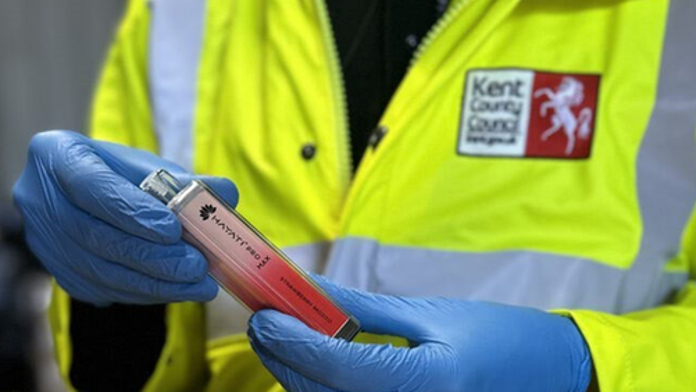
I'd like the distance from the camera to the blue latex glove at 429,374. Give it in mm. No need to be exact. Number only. 601
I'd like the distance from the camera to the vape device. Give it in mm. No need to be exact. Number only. 596
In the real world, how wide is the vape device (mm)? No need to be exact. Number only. 25
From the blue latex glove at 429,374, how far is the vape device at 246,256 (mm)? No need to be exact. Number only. 90
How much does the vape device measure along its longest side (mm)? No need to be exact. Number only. 106
